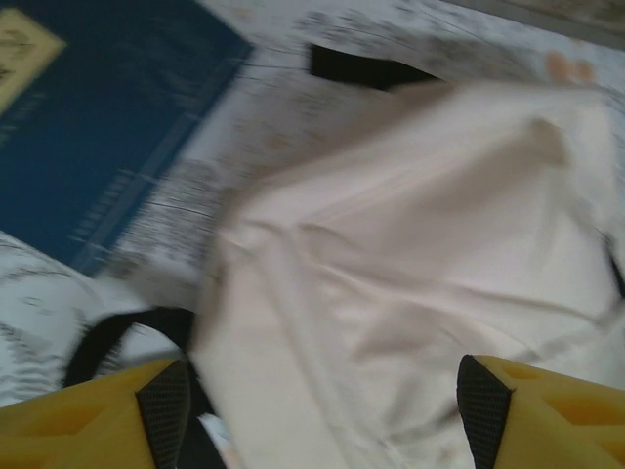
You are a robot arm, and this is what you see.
camera to the blue book @ (98, 127) distance pls
Give it in cm.
22
Order point (507, 21) and point (285, 105) by distance to the camera: which is closest?
point (285, 105)
How much distance separates the camera from point (113, 293)? Give it in cm.
22
Does point (539, 426) fall at a range of less than 4 cm from the camera? (Y/N)
N
For this photo, is point (543, 282) or point (289, 247) closer to the camera?
point (289, 247)
Measure how far point (113, 293) and the blue book @ (98, 127) are from each other. Give it in cm.
10
How far is point (572, 272) from where the picture was taken? Give it in cm.
27
